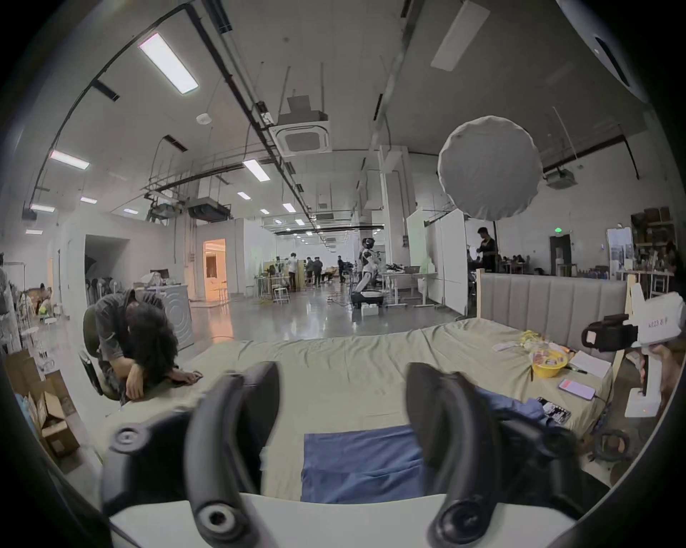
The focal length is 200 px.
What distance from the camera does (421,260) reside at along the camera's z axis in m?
4.196

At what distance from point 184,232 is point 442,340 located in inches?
323.41

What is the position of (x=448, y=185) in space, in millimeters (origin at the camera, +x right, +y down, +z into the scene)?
(793, -672, 1304)

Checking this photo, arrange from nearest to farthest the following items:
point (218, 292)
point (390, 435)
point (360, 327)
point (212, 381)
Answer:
point (390, 435) → point (212, 381) → point (360, 327) → point (218, 292)

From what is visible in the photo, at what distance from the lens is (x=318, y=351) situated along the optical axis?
1.079m

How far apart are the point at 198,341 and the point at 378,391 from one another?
308.6cm

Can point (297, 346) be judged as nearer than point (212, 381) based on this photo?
No

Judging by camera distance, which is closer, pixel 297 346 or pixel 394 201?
pixel 297 346

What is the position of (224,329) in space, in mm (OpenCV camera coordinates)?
(-2201, 1003, 3268)

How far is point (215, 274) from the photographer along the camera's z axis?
22.194ft

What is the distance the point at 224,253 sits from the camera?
22.126ft

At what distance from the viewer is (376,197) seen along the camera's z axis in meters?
7.489

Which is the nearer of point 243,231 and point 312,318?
point 312,318

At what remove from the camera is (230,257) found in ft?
22.045

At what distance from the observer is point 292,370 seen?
86.6 centimetres

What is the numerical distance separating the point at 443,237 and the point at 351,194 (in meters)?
5.662

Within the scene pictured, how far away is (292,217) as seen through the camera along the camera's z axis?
7830mm

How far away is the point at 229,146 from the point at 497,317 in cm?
747.7

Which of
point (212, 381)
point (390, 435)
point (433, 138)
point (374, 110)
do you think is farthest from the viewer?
point (433, 138)

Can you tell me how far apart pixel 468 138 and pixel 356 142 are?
6.045 metres

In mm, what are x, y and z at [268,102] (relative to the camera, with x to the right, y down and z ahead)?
(-1908, -4385, 3704)

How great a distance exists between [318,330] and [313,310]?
1463 mm

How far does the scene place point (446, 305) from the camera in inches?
143.30
